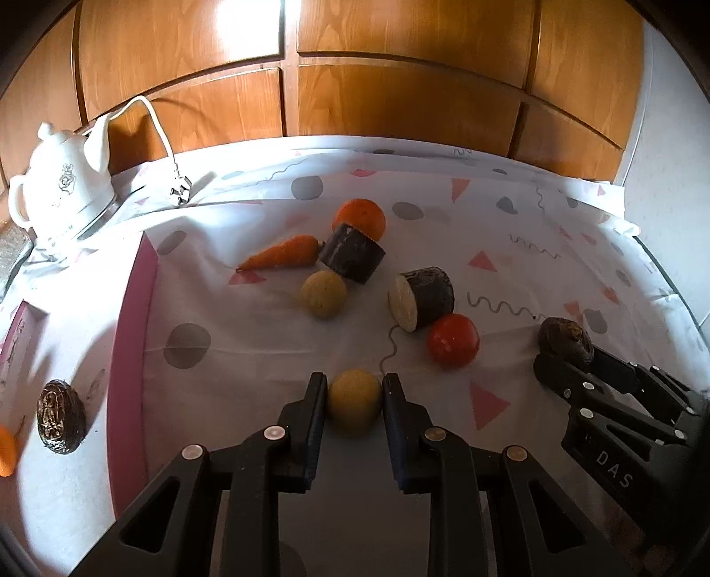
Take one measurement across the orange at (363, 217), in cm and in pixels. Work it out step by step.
Physical size ≈ 3.7 cm
Endpoints: (337, 210), (386, 224)
Apparent size = sqrt((386 - 337)^2 + (224 - 210)^2) = 51 px
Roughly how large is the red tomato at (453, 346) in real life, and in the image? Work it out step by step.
Physical size ≈ 2.8 cm
Endpoints: (453, 313), (453, 369)
Apparent size = 369 - 313 = 56 px
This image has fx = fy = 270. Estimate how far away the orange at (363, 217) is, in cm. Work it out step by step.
Distance = focal length * physical size / apparent size = 270 * 3.7 / 51 = 19.6 cm
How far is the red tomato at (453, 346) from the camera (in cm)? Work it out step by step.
Distance = focal length * physical size / apparent size = 270 * 2.8 / 56 = 13.5 cm
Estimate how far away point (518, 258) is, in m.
0.212
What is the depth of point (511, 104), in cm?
30.0
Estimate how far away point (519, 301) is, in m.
0.176
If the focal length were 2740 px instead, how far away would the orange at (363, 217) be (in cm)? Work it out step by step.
Distance = focal length * physical size / apparent size = 2740 * 3.7 / 51 = 198.8 cm
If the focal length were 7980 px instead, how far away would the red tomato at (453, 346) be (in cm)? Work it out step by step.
Distance = focal length * physical size / apparent size = 7980 * 2.8 / 56 = 399.0 cm
